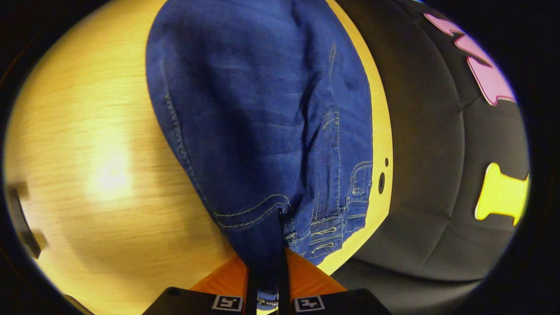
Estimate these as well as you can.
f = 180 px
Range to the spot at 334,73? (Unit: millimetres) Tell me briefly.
Estimated at 175 millimetres.
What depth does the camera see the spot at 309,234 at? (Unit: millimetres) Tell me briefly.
I'd say 147 millimetres.
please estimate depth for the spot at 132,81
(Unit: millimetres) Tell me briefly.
It's about 69 millimetres away.
